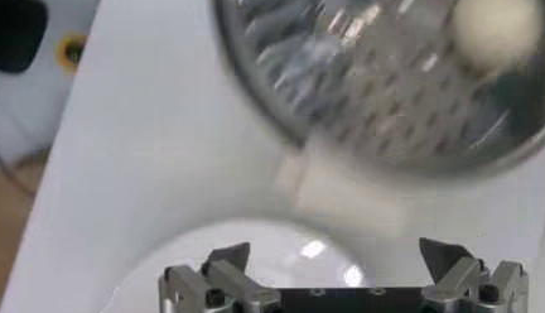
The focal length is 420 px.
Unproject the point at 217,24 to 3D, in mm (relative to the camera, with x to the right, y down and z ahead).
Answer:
(-38, -94, 300)

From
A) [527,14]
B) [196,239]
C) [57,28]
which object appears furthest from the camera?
[57,28]

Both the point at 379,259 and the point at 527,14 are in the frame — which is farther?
the point at 379,259

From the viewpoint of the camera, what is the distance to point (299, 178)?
0.894ft

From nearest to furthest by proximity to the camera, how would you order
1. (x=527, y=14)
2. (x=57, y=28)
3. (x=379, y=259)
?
1. (x=527, y=14)
2. (x=379, y=259)
3. (x=57, y=28)

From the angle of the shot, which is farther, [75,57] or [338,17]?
[75,57]

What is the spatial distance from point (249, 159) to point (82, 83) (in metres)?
0.184

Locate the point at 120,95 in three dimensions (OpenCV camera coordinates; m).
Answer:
(-0.155, -0.063, 0.447)

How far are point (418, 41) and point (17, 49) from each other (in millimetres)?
860

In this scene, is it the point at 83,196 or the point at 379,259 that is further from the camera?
the point at 379,259

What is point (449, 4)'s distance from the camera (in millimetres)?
340

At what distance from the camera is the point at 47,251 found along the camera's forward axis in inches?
17.02

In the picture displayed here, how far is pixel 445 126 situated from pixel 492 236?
0.237 meters

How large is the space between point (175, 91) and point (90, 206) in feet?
0.473

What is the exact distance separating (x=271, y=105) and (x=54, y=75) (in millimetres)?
780

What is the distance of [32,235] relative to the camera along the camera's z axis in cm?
43.2

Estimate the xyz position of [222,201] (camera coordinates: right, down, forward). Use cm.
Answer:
(-5.2, 4.8, 45.5)

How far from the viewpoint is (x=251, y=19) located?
0.318 m

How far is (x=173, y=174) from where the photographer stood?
1.476 feet

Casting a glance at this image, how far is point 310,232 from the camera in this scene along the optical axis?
0.445 meters

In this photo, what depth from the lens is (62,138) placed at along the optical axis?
1.438 feet

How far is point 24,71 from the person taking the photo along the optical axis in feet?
3.024

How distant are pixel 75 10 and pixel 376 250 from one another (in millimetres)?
824
